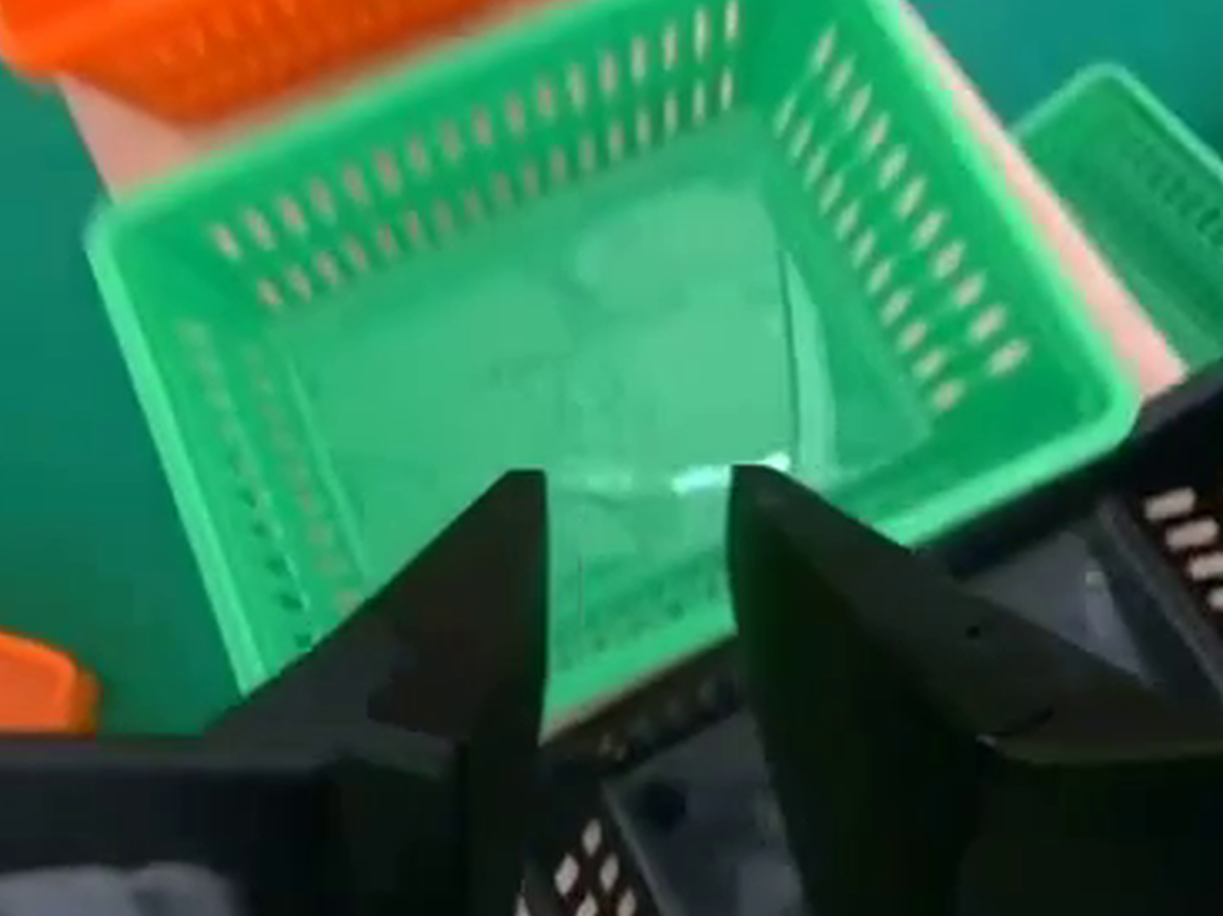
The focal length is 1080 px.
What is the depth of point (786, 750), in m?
0.09
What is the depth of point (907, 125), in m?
0.20
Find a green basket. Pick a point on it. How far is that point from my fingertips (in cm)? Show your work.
Where the fingertips would meet: pixel (633, 509), depth ~ 10.9 cm
Green basket: pixel (633, 255), depth ~ 25.3 cm
Ahead = object depth - fingertip depth = 25.3 - 10.9 = 14.4 cm
Right of the fingertips ~ 1.4 cm
Down from the fingertips ~ -3.5 cm
Total distance = sqrt(ahead**2 + right**2 + down**2) = sqrt(14.4**2 + 1.4**2 + (-3.5)**2) = 14.9 cm
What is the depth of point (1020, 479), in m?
0.18
